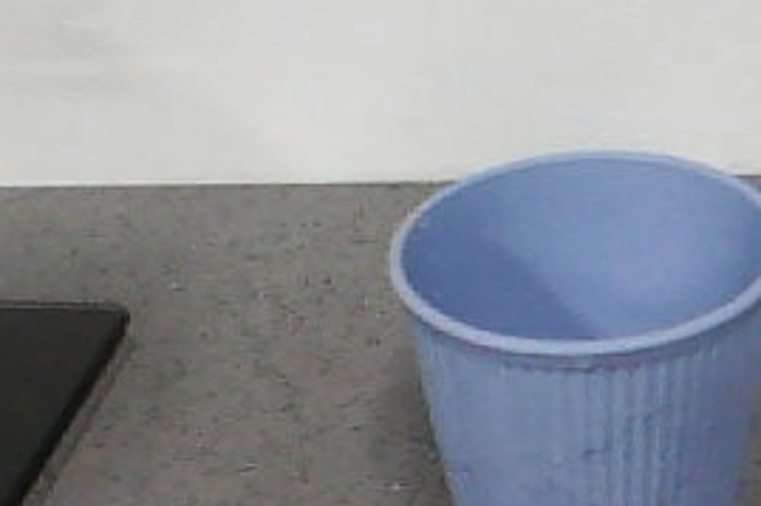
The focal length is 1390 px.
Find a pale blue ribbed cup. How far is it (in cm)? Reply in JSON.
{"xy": [587, 292], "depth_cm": 34.0}
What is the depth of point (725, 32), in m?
0.493
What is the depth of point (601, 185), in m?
0.328
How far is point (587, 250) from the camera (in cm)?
33.5
